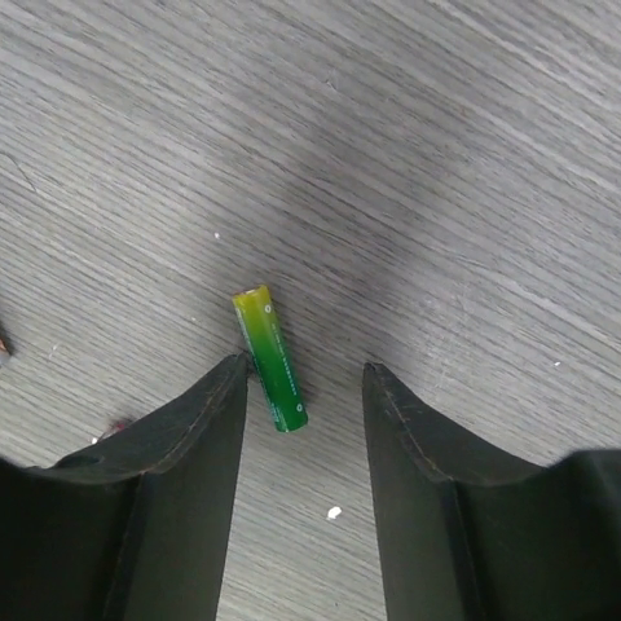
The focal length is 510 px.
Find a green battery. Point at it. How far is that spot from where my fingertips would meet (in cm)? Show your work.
Where the fingertips would meet: at (302, 371), depth: about 14.9 cm
Green battery: at (254, 304), depth: about 14.0 cm
Forward = object depth - fingertip depth = 14.0 - 14.9 = -0.9 cm
Right of the fingertips: about -1.3 cm
Down from the fingertips: about -1.9 cm
Straight-line distance = sqrt(forward^2 + right^2 + down^2) = sqrt((-0.9)^2 + (-1.3)^2 + (-1.9)^2) = 2.5 cm
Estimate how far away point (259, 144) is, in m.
0.136
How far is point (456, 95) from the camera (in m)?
0.132
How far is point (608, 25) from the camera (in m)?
0.126
